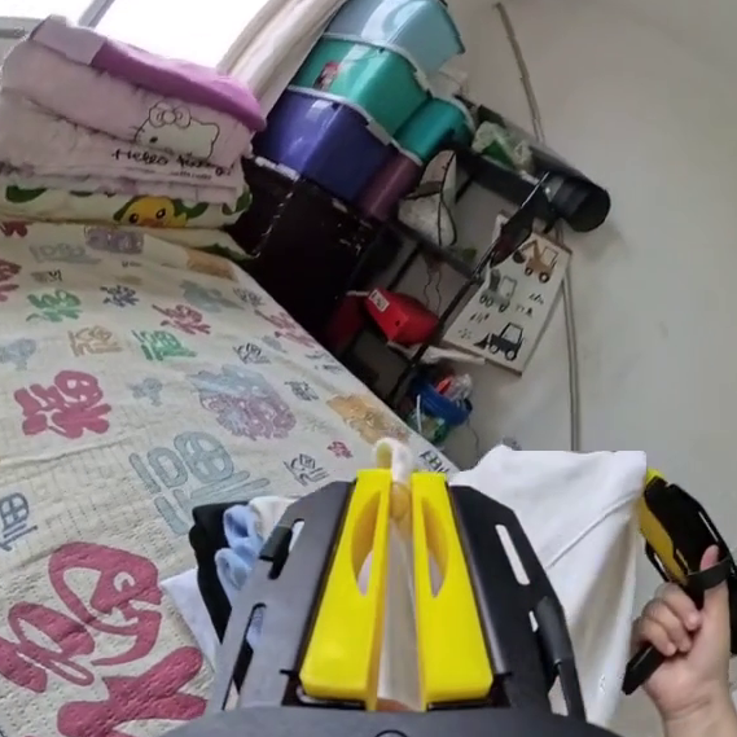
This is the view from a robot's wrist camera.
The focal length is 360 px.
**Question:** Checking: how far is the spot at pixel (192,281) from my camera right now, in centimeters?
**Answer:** 105.9 cm

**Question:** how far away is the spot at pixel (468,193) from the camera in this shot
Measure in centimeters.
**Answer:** 198.9 cm

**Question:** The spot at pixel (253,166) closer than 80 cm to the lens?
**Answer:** no

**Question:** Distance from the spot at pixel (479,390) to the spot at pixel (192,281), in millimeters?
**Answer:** 1702 mm

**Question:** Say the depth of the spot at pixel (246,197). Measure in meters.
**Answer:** 1.369 m

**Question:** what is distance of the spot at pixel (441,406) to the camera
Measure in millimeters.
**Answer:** 2012 mm

